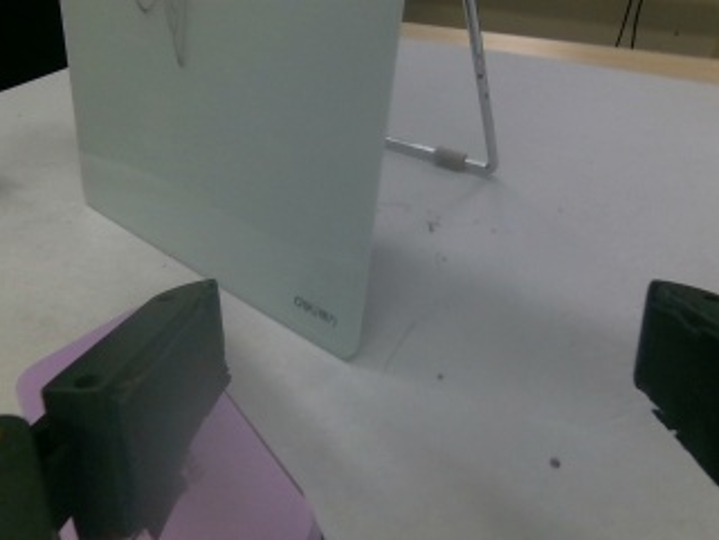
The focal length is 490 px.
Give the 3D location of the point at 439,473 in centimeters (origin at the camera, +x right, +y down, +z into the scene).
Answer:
(2.5, 6.2, 14.8)

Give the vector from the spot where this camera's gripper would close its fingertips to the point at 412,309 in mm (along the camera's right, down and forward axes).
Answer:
(7, 8, 90)

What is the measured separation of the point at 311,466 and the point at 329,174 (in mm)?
96

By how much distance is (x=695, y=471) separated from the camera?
0.453ft

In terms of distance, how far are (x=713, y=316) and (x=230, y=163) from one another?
172 millimetres

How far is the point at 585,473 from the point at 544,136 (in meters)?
0.217

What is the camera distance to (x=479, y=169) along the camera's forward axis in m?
0.273

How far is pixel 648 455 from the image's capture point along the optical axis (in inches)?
5.63

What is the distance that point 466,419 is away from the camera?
6.33 inches

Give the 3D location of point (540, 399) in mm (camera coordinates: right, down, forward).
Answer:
(62, 44, 163)

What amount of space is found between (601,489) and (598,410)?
27 millimetres

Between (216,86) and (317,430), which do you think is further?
(216,86)

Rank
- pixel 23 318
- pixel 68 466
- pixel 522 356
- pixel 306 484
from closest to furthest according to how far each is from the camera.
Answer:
pixel 68 466, pixel 306 484, pixel 522 356, pixel 23 318

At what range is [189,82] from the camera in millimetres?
202

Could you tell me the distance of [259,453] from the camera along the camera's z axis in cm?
14.2

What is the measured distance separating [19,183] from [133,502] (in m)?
0.340

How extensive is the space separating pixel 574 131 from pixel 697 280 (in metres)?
0.136

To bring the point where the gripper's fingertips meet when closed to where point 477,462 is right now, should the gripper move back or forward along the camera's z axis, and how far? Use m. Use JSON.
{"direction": "forward", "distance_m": 0.038}

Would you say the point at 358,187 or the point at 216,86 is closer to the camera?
the point at 358,187

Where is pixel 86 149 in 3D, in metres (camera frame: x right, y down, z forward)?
(-0.153, -0.067, 0.280)

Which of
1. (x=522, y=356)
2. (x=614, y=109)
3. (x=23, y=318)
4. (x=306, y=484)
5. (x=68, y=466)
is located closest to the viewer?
(x=68, y=466)

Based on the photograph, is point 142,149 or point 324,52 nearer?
point 324,52

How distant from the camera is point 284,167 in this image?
0.179m

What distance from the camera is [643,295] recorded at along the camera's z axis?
0.191m

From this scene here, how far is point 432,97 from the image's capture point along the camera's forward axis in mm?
362

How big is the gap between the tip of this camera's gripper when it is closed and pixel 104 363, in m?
0.066

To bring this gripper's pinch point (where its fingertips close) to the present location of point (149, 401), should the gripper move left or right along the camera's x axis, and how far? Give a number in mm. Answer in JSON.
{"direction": "left", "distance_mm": 44}
